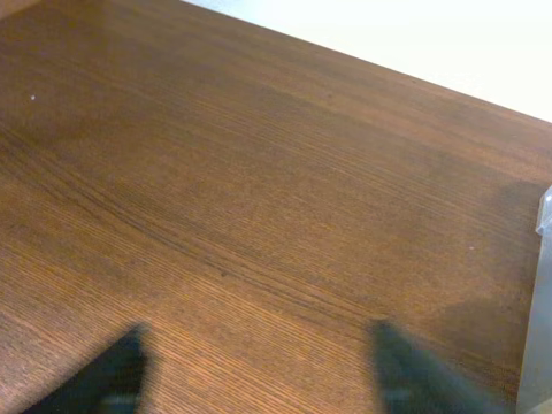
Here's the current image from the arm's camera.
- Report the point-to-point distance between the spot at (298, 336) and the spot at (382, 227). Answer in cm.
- 14.2 centimeters
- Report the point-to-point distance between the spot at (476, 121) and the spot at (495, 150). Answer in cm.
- 5.6 centimeters
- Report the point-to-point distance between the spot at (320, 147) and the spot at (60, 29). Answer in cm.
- 41.9 centimeters
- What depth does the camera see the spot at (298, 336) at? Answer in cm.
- 28.9 centimeters
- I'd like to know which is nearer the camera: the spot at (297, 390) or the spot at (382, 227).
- The spot at (297, 390)
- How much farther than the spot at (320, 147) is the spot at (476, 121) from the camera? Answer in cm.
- 7.1 centimeters
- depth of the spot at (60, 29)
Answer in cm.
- 52.4 centimeters
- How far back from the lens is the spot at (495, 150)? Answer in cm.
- 46.7 centimeters
